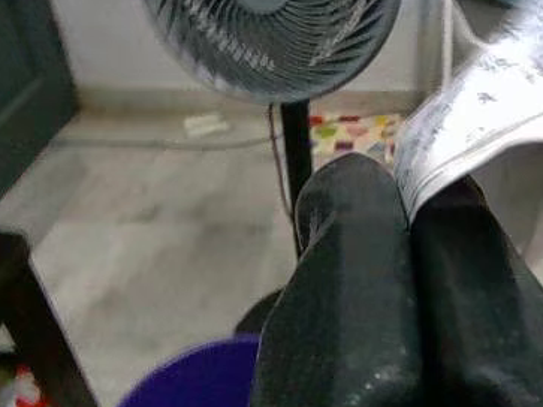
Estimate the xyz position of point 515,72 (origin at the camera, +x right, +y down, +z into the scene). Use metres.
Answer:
(0.031, -0.017, 0.075)

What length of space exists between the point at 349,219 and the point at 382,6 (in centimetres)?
51.5

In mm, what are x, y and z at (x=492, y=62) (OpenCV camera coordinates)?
(30, -19, 78)

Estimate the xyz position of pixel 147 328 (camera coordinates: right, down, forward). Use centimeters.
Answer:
(-20.9, 21.2, 109.3)

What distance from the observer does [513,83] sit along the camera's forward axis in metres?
0.074

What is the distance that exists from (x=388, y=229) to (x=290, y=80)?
1.787 feet

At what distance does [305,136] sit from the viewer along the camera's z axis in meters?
0.776

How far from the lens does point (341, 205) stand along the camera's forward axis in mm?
72

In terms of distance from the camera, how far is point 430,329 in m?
0.063

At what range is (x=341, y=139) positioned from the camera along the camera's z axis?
1.428 m

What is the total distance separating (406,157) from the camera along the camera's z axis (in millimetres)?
79

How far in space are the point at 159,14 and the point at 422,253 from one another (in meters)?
0.575

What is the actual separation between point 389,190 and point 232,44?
548 millimetres

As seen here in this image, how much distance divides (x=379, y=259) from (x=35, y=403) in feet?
3.073

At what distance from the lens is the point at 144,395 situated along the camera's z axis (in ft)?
2.222

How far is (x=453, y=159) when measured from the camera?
0.074 metres

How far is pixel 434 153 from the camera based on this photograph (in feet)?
0.248
